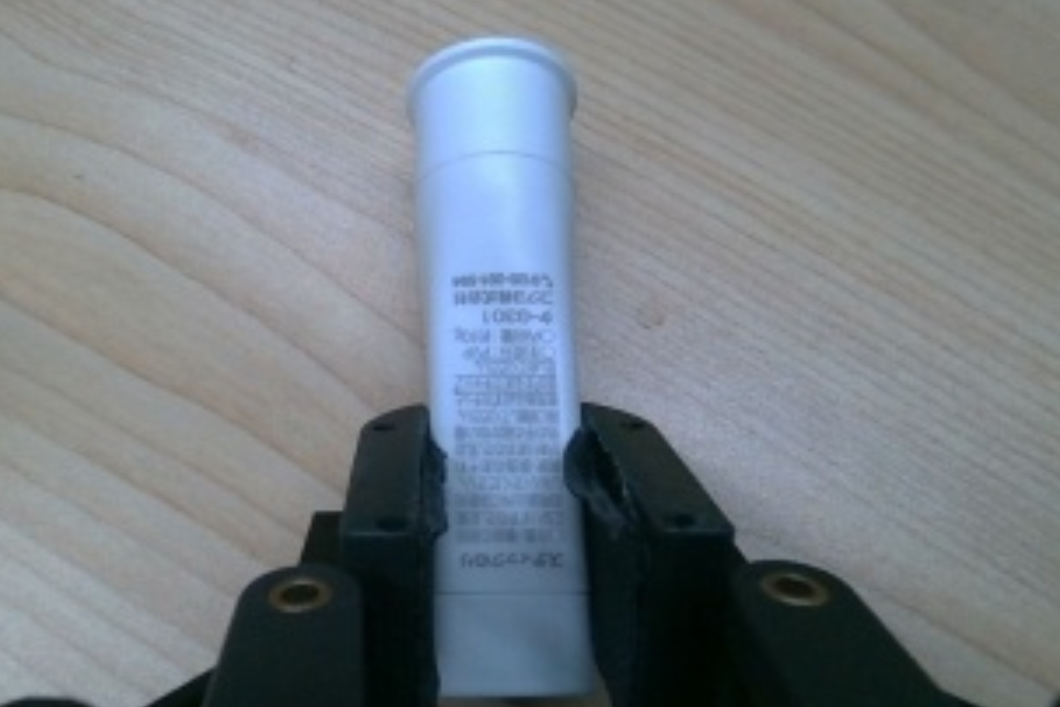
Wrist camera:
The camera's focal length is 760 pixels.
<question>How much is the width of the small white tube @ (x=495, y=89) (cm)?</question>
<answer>1.5</answer>
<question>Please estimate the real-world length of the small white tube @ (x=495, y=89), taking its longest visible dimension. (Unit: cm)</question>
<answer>7.2</answer>
